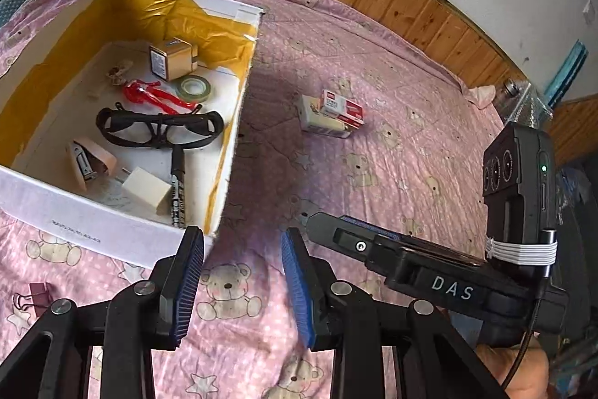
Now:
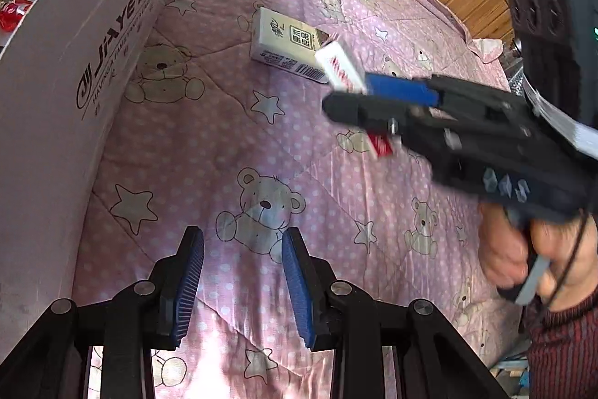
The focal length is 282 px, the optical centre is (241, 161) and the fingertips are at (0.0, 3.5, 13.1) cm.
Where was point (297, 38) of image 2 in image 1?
[327, 113]
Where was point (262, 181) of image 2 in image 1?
[301, 201]
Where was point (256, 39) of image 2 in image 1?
[304, 117]
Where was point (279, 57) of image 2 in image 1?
[318, 127]
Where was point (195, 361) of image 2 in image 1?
[266, 300]
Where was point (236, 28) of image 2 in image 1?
[282, 110]
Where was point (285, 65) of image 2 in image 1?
[321, 131]
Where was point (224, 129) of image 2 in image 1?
[280, 173]
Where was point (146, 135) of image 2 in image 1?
[238, 175]
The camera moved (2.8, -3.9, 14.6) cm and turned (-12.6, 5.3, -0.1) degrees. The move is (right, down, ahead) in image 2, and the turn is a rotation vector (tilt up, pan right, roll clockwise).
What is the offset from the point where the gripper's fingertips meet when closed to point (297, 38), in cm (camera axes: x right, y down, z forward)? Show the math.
Same point in image 1: (327, 113)
Lens distortion: too large to triangulate
Depth ≈ 23.0 cm
Right of the camera ≈ 5.0 cm
Down from the camera ≈ -10.9 cm
From the fingertips = (right, down, depth) - fingertips = (5.0, -10.9, 23.0) - (0.0, 3.5, 13.1) = (5.0, -14.4, 9.9) cm
Between the fingers? no
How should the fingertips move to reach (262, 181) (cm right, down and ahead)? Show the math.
Same point in image 1: (301, 201)
Lens distortion: small
With the camera's turn undone = (301, 201) rotated by (12.6, -5.3, 0.1) degrees = (274, 139)
Parallax in y = 139 - 181 = -42 px
Pixels from centre = 139 - 161 = -22 px
Depth = (focal length · move down - pixels from centre · move ahead) / parallax = (282 · (-3.9) - (-22) · 14.6) / (-42) = (-1099.8 - (-321.2)) / (-42) = -778.6 / (-42) = 18.5 cm
Right of the camera = (x - centre x) · depth / focal length = (262 - 241) · 18.5 / 282 = 1.4 cm
Down from the camera = (y - centre y) · depth / focal length = (181 - 161) · 18.5 / 282 = 1.3 cm
From the fingertips = (right, down, depth) - fingertips = (1.4, 1.3, 18.5) - (0.0, 3.5, 13.1) = (1.4, -2.2, 5.4) cm
Between the fingers? no
